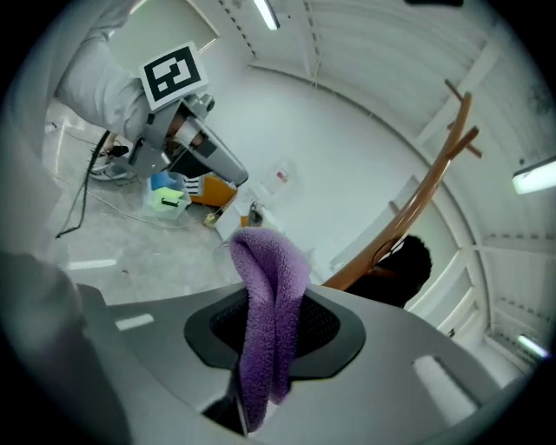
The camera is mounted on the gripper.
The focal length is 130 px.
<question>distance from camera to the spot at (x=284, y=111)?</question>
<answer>The distance between the lens and the spot at (x=284, y=111) is 1726 mm.</answer>
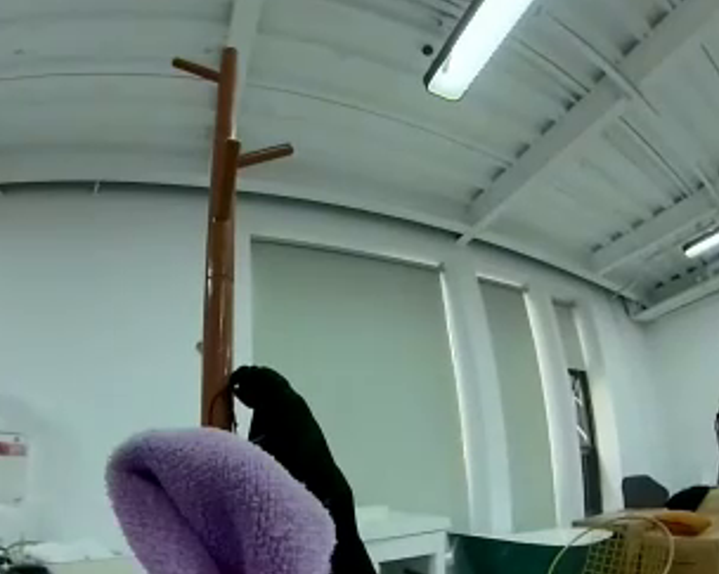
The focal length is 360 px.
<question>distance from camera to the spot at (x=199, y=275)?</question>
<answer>The distance between the lens and the spot at (x=199, y=275) is 1855 mm.</answer>
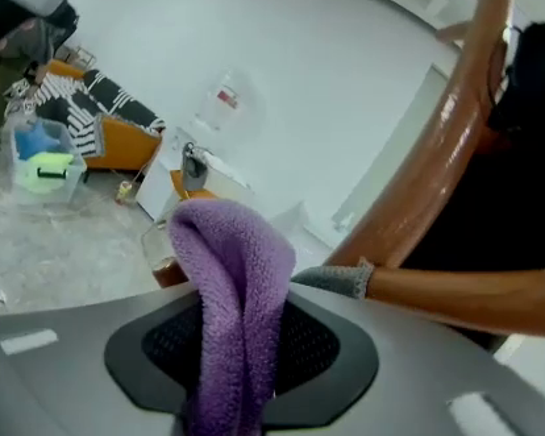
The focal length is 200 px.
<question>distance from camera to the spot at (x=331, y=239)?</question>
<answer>The distance between the lens and the spot at (x=331, y=239) is 1004 mm.</answer>
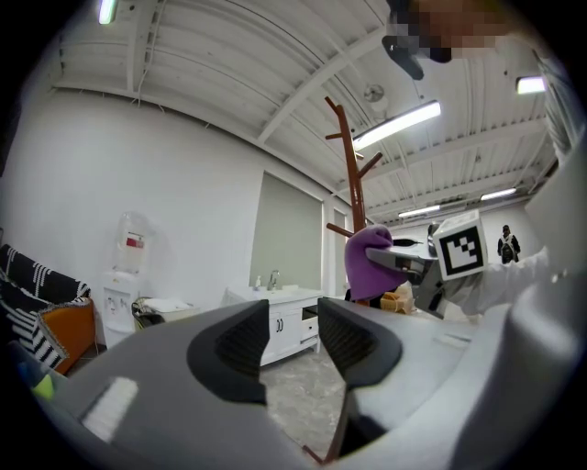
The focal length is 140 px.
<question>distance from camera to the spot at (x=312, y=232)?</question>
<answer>The distance between the lens and the spot at (x=312, y=232) is 2423 mm.</answer>
